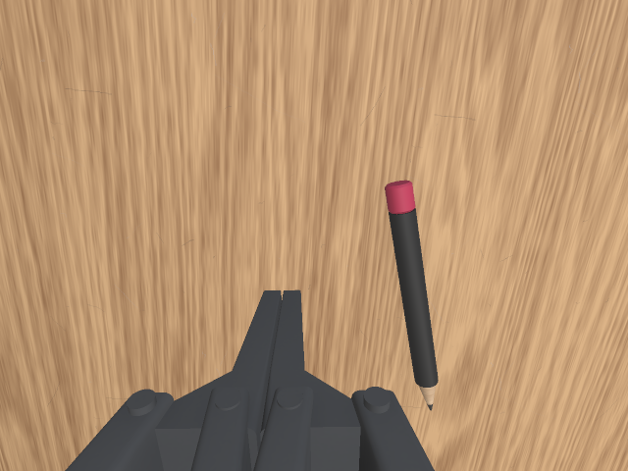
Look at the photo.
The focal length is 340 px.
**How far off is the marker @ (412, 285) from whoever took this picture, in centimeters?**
The depth is 16.4cm.

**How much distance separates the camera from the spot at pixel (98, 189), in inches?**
It's roughly 6.2in from the lens.

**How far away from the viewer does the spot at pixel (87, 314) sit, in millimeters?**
That's 176mm.

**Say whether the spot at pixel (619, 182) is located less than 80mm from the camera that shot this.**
No.

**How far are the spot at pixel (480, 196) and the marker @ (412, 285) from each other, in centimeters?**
Roughly 5.3cm.

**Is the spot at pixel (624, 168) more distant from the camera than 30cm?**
No.

